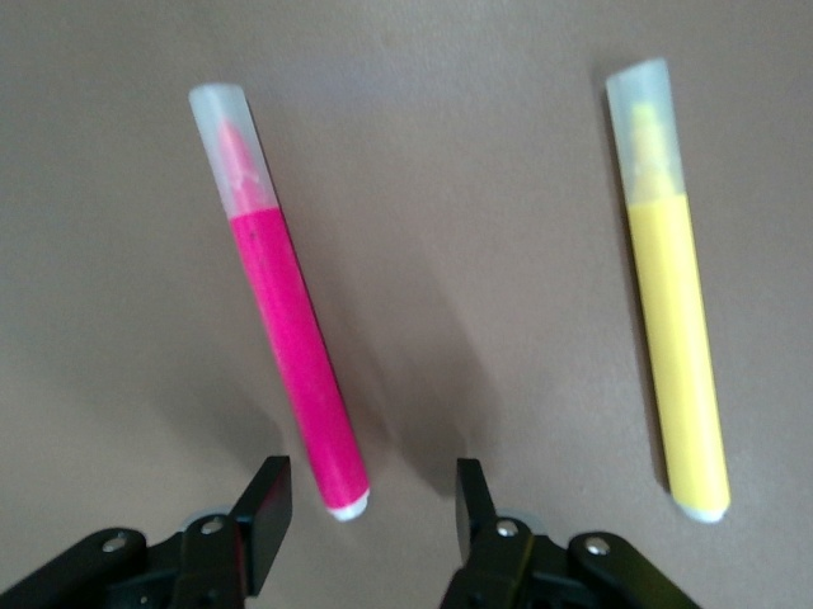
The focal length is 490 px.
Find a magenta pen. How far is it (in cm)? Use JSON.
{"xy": [221, 113], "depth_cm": 13.9}
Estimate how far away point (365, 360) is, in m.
0.156
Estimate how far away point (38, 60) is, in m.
0.146
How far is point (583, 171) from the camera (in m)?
0.143
